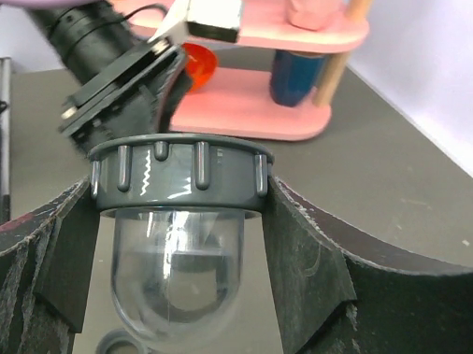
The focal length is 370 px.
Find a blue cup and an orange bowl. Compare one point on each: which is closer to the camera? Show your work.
Blue cup: at (295, 73), depth ≈ 59.3 cm
Orange bowl: at (202, 64), depth ≈ 65.4 cm
Depths: 59.3 < 65.4
Closer to the camera: blue cup
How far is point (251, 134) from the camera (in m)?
0.609
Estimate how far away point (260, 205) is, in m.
0.121
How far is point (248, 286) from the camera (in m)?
0.435
